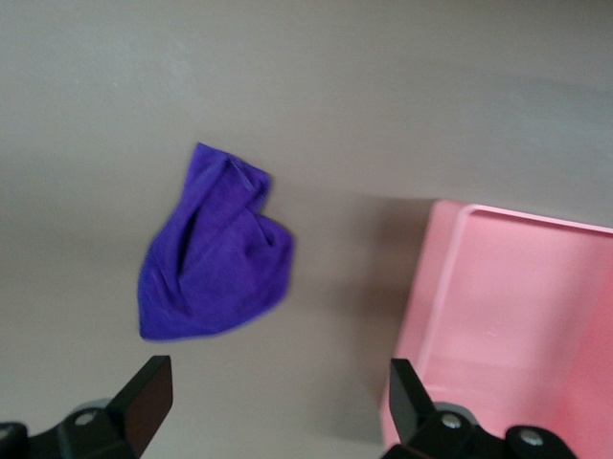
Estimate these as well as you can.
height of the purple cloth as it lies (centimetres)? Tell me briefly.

As it sits, the purple cloth is 3 cm tall.

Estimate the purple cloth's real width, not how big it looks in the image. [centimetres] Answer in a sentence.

From the image, the width of the purple cloth is estimated at 16 cm.

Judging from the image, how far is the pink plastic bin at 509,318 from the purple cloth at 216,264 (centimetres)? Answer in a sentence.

The estimated distance from the purple cloth at 216,264 to the pink plastic bin at 509,318 is 36 cm.

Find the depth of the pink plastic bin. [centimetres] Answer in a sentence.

The camera is separated from the pink plastic bin by 46 cm.

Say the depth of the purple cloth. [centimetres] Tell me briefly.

The depth of the purple cloth is 42 cm.

